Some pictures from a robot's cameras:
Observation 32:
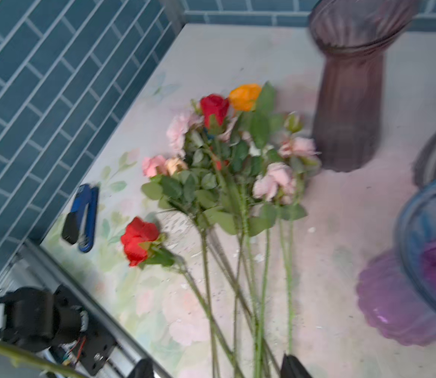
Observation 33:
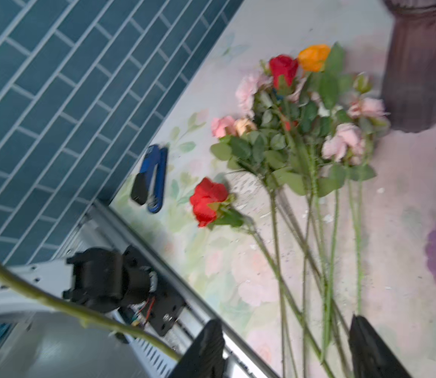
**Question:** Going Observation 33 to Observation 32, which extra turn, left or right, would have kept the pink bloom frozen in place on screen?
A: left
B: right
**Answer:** A

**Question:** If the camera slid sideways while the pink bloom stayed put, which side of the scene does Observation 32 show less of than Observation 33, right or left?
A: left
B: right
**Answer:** A

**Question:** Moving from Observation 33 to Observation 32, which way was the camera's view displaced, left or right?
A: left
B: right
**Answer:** B

